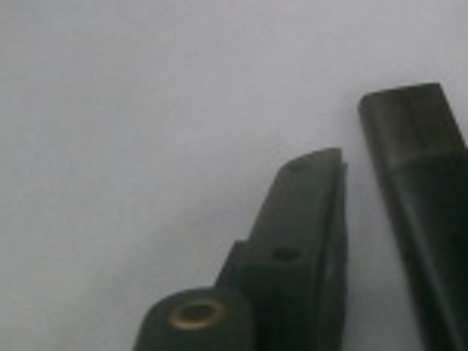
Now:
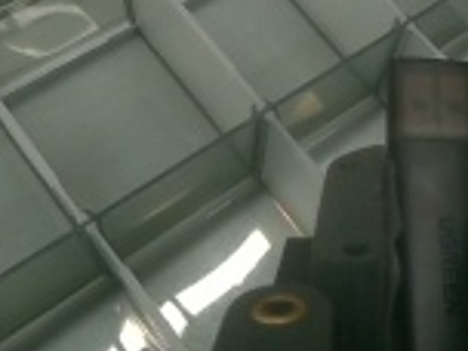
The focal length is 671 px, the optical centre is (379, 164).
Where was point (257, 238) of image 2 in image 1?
out of view
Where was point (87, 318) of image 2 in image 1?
out of view
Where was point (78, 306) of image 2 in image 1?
out of view
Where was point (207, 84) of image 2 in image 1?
out of view
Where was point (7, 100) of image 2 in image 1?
out of view
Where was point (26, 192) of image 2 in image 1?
out of view
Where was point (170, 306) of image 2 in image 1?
out of view
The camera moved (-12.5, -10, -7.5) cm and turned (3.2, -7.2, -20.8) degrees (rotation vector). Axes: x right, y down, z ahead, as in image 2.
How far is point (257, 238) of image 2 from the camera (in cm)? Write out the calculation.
Match in image 1: out of view, so can't triangulate
Depth by eye ≈ 19.2 cm
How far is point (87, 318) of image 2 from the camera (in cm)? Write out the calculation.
Match in image 1: out of view, so can't triangulate
Depth by eye ≈ 17.4 cm
